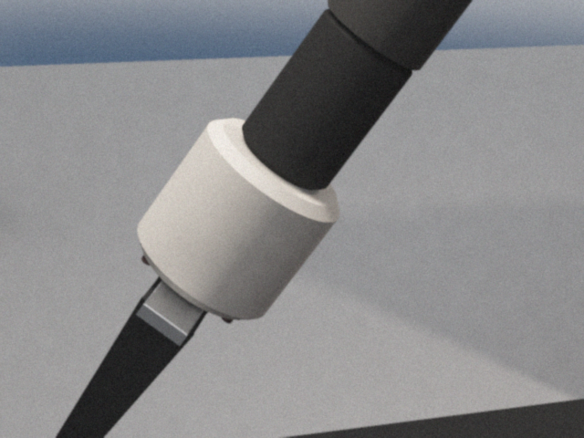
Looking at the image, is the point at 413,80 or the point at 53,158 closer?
the point at 53,158

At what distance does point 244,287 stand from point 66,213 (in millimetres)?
2972

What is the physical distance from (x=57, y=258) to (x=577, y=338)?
1250 mm

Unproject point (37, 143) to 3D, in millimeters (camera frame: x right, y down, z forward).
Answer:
(-785, -233, 3944)

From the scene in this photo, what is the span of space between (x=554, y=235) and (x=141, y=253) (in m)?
1.09

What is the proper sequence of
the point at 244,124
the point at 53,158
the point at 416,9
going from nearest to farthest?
the point at 416,9 → the point at 244,124 → the point at 53,158

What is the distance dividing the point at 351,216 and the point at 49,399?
4.015 feet

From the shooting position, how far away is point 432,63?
5086mm

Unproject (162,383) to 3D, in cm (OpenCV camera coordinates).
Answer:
(-25.8, 33.0, 255.4)

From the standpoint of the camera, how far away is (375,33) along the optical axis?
1.496 feet

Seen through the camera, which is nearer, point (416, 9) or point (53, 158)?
point (416, 9)

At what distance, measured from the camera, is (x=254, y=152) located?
1.579ft

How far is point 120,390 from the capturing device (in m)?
0.51

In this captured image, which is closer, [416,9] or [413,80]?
[416,9]

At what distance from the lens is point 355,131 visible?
475 millimetres

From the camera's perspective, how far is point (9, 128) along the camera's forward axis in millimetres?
4079

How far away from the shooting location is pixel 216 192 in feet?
1.55

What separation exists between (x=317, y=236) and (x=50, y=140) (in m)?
3.58

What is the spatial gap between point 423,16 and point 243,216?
3.86 inches

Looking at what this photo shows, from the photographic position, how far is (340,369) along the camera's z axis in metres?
2.64

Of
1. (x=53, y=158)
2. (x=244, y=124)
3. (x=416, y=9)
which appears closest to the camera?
(x=416, y=9)

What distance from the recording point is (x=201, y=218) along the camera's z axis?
47.7 centimetres

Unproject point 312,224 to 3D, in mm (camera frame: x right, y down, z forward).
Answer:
(8, 2, 480)
